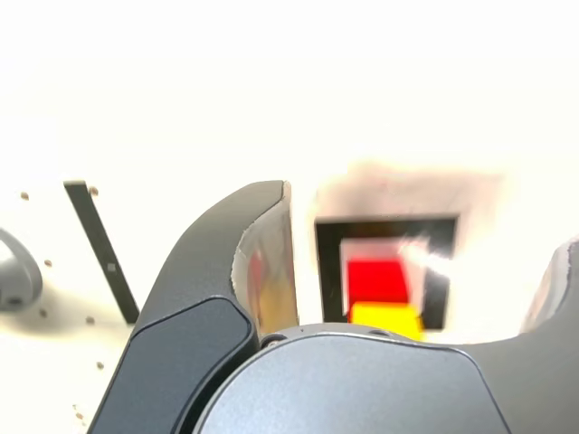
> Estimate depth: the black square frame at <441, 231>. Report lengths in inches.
9.6
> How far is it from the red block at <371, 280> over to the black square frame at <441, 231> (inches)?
2.3
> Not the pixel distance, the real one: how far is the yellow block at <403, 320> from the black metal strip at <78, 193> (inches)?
10.0
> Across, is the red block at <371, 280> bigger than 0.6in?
yes
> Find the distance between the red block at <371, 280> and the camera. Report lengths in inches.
9.6
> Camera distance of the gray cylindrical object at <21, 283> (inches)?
12.4
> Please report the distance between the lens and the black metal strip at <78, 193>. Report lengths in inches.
10.8
